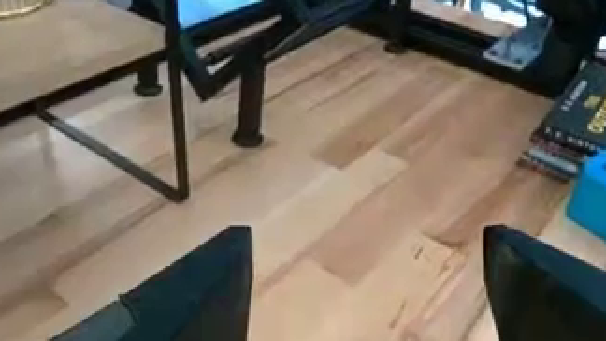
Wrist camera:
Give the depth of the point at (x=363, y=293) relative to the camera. About 433 millimeters
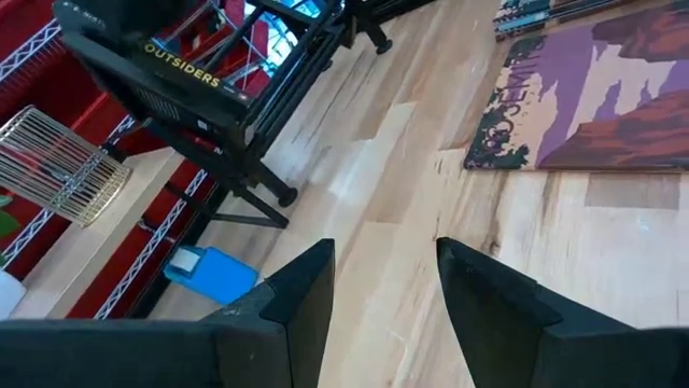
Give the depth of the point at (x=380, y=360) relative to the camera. About 245 millimeters
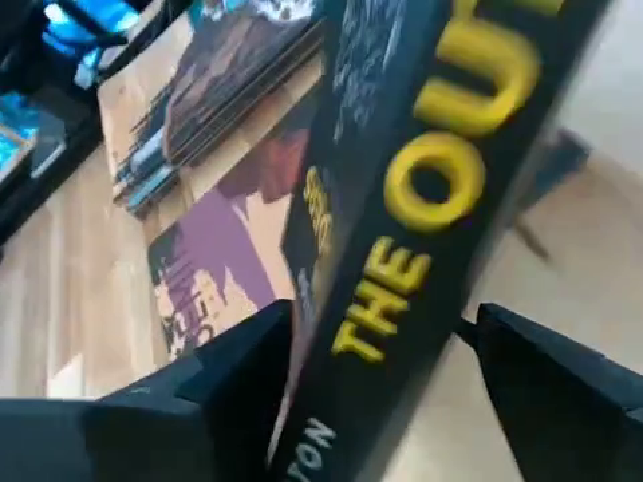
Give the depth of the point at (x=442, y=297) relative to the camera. About 63 millimeters
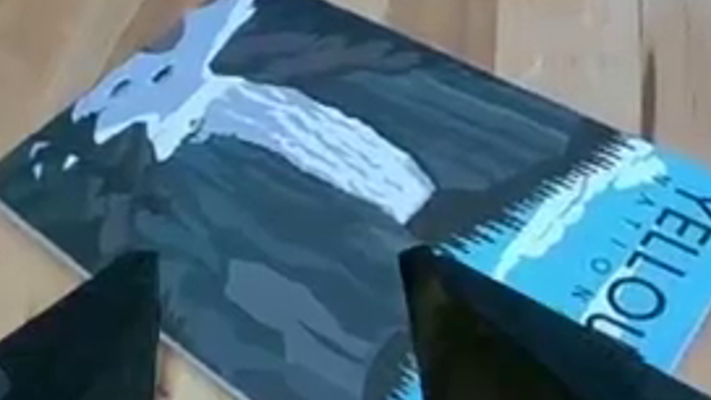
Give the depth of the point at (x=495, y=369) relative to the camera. About 83 millimeters
